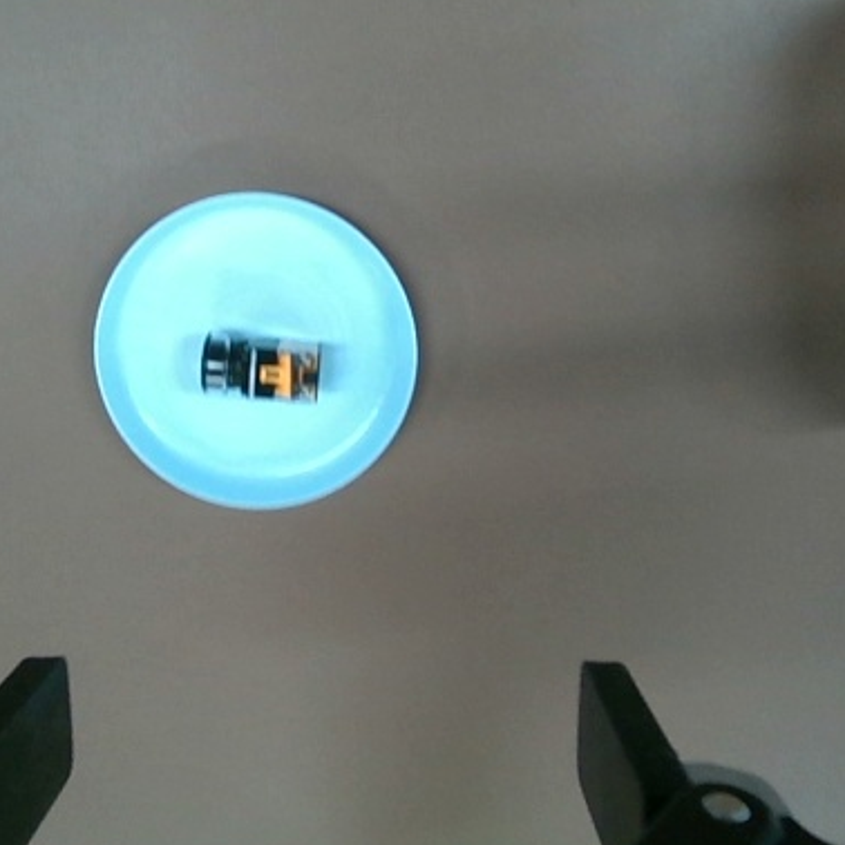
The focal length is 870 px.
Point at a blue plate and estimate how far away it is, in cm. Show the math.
Location: (253, 262)
Endpoints: (95, 350), (416, 350)
Size in pixels = 416 − 95 = 321 px
True size ≈ 18.6 cm
Depth = focal length × true size ÷ size in pixels = 870 × 18.6 ÷ 321 = 50.4 cm
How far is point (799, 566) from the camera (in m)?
0.571
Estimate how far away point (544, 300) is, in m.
0.519
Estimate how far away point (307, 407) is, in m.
0.525
